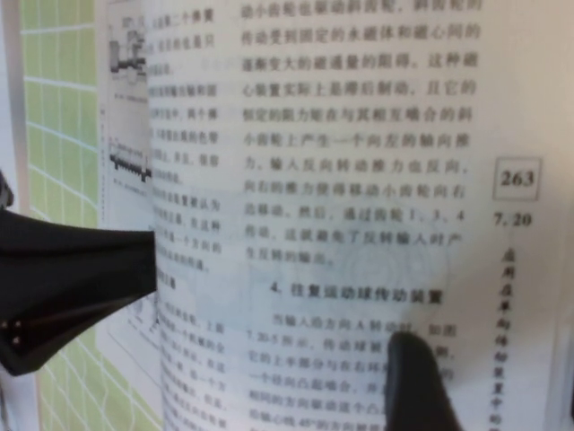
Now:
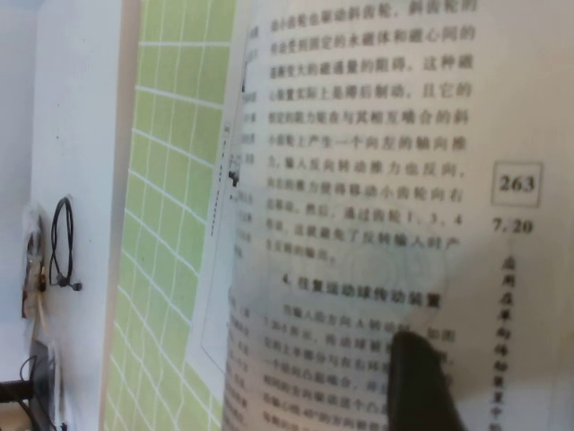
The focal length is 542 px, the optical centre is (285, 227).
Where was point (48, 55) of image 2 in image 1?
out of view
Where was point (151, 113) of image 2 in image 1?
[40, 104]
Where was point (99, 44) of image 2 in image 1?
out of view
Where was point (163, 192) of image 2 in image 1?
[61, 184]
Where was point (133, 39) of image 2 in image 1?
[15, 29]
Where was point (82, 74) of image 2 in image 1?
out of view
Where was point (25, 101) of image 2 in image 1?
out of view
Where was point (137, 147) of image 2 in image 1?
[33, 140]
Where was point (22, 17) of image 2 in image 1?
out of view
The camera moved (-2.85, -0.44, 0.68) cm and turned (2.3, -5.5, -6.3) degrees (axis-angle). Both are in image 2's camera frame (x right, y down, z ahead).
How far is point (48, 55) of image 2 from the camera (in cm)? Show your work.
In image 1: out of view, so can't triangulate
Estimated depth ≈ 87.5 cm
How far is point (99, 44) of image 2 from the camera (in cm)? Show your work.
In image 1: out of view, so can't triangulate
Estimated depth ≈ 60.3 cm
